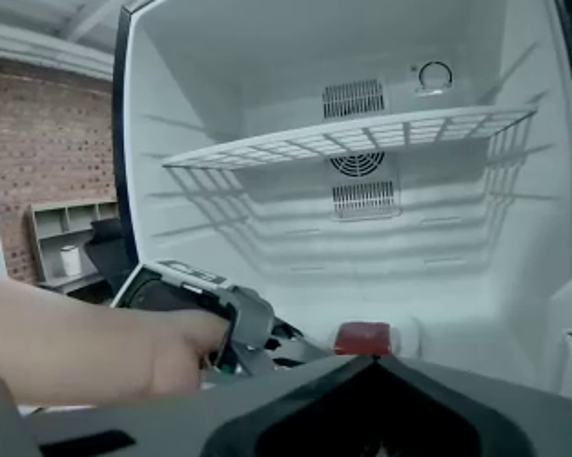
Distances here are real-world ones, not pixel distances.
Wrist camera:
The spot at <161, 244> and the spot at <239, 30> sit about 24.2 centimeters from each other.
Relative to the camera, the spot at <161, 244> sits at a depth of 29.0 centimeters.
The distance from the camera to the spot at <374, 203> is 37.0 centimeters.
The camera's distance to the spot at <567, 334> comes out to 7.8 centimeters.
The spot at <510, 312> and the spot at <239, 30> differ in depth, and the closer of them is the spot at <510, 312>.
